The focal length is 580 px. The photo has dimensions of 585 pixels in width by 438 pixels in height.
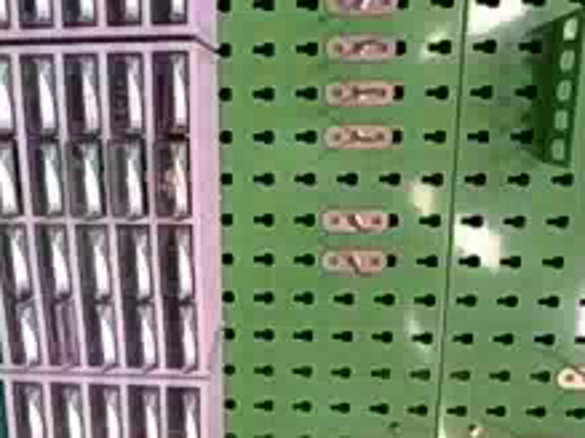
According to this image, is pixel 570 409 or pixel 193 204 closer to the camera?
pixel 193 204

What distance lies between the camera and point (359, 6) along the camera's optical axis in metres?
0.664

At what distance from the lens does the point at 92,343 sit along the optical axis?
576 mm

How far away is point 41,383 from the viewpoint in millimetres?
579

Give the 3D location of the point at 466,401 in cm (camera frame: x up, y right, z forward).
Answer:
(-23.6, 22.1, 75.1)

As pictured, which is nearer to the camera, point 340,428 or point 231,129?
point 231,129

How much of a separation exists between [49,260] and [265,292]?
0.918 ft

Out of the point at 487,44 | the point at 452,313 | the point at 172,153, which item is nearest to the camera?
the point at 172,153

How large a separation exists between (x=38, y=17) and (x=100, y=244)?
0.719ft

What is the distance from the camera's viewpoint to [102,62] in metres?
0.521

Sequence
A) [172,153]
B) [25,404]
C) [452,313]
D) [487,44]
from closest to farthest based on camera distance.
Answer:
[172,153] < [25,404] < [487,44] < [452,313]

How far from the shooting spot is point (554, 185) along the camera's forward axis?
0.700 m

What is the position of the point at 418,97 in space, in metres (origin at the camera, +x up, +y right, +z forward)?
(0.139, 0.142, 0.682)

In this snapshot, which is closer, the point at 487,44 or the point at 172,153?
the point at 172,153

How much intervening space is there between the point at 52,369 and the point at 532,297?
56.5cm

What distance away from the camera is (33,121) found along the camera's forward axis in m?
0.536

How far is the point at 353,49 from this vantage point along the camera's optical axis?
2.200 ft

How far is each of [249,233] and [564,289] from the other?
1.276 ft

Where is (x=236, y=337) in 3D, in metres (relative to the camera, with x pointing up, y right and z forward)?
(-0.154, -0.073, 0.738)

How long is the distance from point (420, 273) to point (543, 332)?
17.0cm

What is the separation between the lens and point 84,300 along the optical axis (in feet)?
1.846

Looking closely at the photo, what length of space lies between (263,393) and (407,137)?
0.372 metres

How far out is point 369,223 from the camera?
0.707 meters
